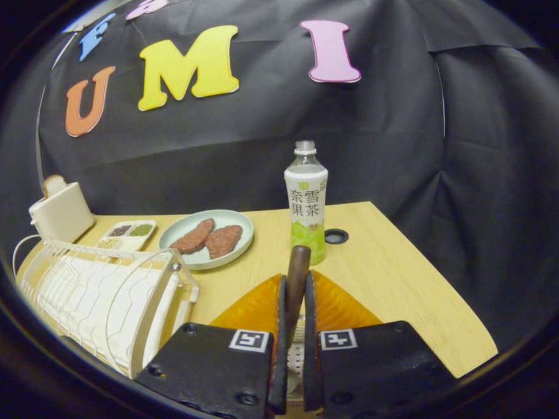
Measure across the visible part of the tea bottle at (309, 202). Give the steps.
Physical span ≈ 4.9 cm
Edge pixels: (288, 202), (325, 202)
Apparent span = 325 − 288 = 37 px
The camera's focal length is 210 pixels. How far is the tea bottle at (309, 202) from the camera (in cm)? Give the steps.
Depth = focal length × physical span ÷ apparent span = 210 × 4.9 ÷ 37 = 27.8 cm
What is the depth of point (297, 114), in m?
0.556
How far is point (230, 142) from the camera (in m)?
0.560
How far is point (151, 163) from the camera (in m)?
0.535
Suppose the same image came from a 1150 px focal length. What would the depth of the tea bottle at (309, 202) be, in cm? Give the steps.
Depth = focal length × physical span ÷ apparent span = 1150 × 4.9 ÷ 37 = 152.3 cm
